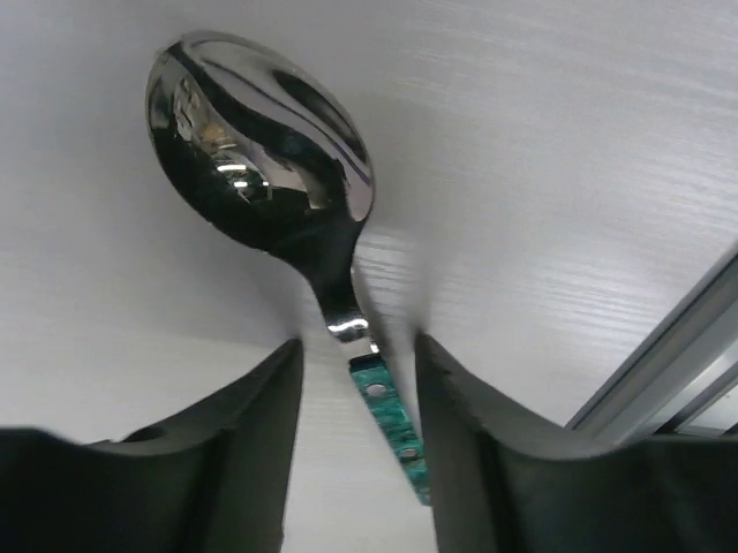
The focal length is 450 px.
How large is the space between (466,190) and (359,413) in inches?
3.85

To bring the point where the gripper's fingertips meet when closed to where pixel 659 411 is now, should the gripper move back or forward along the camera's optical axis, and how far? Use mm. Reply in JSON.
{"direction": "forward", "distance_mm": 19}

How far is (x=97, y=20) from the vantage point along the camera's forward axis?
0.09 m

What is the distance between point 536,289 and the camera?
0.440 feet

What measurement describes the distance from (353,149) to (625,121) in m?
0.06

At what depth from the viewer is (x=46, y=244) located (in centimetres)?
11.8

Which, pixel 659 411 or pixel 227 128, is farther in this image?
pixel 659 411

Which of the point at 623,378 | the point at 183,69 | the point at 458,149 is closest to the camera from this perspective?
the point at 183,69

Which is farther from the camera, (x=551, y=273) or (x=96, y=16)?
(x=551, y=273)

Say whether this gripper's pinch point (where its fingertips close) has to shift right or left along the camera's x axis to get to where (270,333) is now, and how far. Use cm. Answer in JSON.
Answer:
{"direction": "left", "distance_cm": 2.7}

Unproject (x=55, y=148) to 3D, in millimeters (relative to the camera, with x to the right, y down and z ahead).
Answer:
(-71, -30, 101)

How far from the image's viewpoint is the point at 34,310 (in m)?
0.13

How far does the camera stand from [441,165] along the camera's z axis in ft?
0.35

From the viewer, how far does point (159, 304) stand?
133 millimetres

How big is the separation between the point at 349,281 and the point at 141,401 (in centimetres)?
10.3

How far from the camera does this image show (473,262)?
4.97 inches

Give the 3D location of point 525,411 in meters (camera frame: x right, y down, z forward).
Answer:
(0.030, 0.025, 0.086)

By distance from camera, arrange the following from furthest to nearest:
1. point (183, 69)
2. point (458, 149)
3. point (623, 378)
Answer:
point (623, 378) > point (458, 149) > point (183, 69)

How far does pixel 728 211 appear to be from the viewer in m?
0.12

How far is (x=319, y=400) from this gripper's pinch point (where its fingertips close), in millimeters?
32

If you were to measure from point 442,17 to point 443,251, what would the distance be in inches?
2.23

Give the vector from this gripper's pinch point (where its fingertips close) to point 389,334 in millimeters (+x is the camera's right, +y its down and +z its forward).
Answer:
(10, -3, -5)

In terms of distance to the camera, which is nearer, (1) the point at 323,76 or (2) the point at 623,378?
(1) the point at 323,76

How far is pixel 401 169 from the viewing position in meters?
0.11

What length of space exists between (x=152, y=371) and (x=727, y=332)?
0.19m

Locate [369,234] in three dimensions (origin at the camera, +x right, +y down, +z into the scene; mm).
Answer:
(0, -12, 119)
